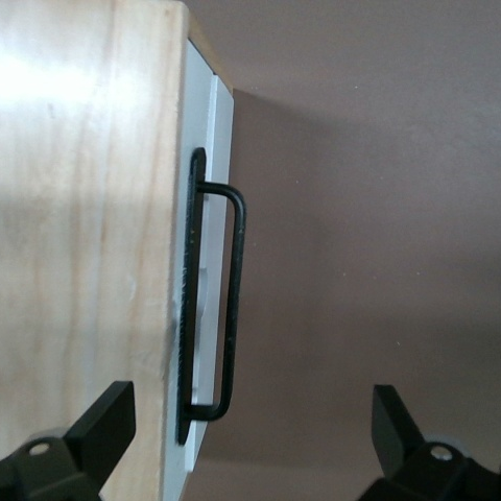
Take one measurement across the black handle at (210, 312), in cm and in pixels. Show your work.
Physical size ≈ 15.1 cm
Endpoints: (205, 421), (218, 183)
Apparent size = √((218 − 205)² + (421 − 183)²) = 238 px
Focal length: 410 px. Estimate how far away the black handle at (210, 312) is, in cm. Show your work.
Distance = focal length × physical size ÷ apparent size = 410 × 15.1 ÷ 238 = 26.0 cm
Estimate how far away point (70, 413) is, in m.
0.229
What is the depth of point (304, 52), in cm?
38.6
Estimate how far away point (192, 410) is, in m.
0.253
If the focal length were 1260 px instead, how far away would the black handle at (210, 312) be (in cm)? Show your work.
Distance = focal length × physical size ÷ apparent size = 1260 × 15.1 ÷ 238 = 79.9 cm
